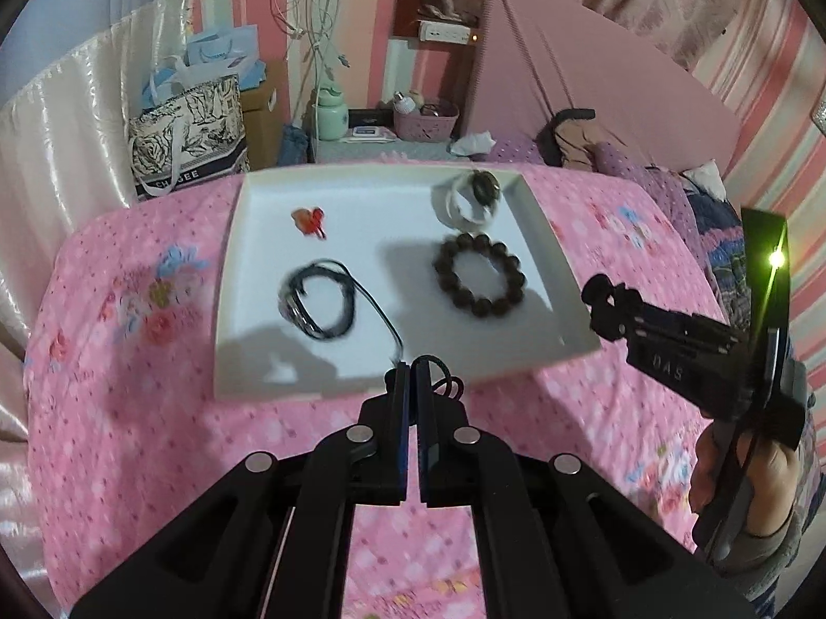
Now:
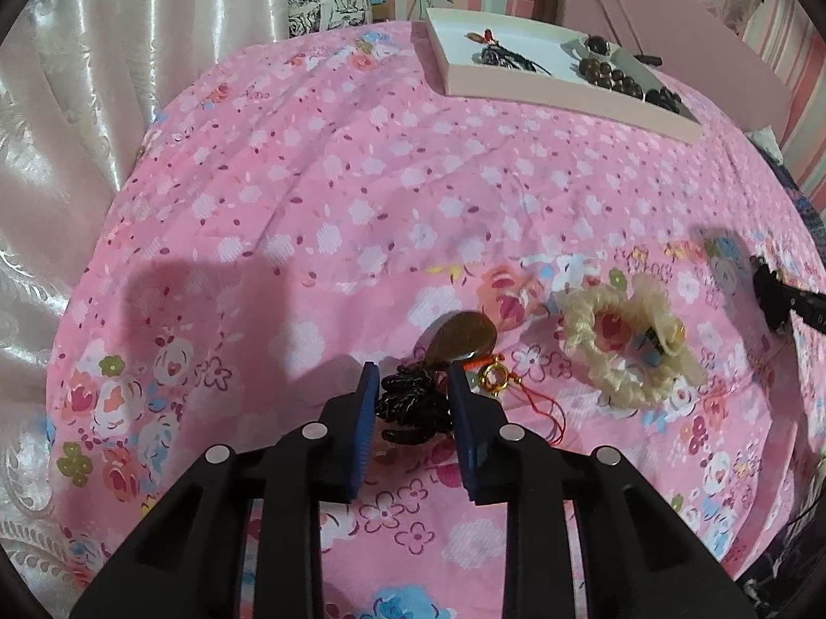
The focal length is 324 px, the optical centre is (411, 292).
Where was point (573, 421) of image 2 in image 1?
out of view
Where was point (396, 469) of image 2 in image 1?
out of view
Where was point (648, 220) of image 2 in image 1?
[432, 561]
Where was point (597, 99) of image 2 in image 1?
hidden
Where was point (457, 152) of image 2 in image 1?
hidden
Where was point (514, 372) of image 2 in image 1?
out of view
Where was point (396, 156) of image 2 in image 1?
hidden
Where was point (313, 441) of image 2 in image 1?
on the gripper
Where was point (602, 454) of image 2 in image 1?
on the gripper
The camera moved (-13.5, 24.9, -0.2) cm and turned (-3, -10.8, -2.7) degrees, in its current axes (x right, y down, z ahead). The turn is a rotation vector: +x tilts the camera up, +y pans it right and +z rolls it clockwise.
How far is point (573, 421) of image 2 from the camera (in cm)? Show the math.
Same point in image 1: out of view, so can't triangulate
Estimated depth ≈ 12.7 cm
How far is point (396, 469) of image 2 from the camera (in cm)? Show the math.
Same point in image 1: out of view, so can't triangulate
Estimated depth ≈ 12.1 cm
